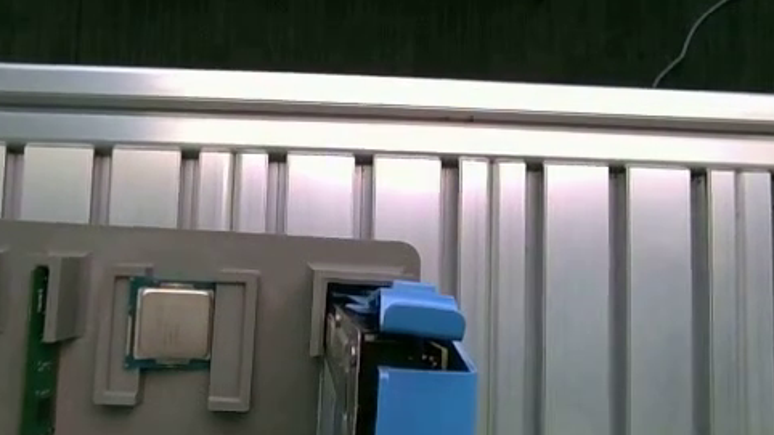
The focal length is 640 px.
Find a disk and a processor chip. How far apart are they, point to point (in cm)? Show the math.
Disk: pixel (410, 427), depth ≈ 12.6 cm
Processor chip: pixel (169, 323), depth ≈ 26.3 cm
Gap across the image ≈ 8.4 cm
Depth gap = 26.3 − 12.6 = 13.7 cm
Distance = √(gap across the image² + depth gap²) = √(8.4² + 13.7²) = 16.1 cm
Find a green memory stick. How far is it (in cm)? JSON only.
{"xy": [36, 427], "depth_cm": 25.2}
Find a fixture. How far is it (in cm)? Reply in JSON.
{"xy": [260, 267], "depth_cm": 27.5}
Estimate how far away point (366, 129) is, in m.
0.291
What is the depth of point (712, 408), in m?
0.287
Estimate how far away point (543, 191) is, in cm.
29.3
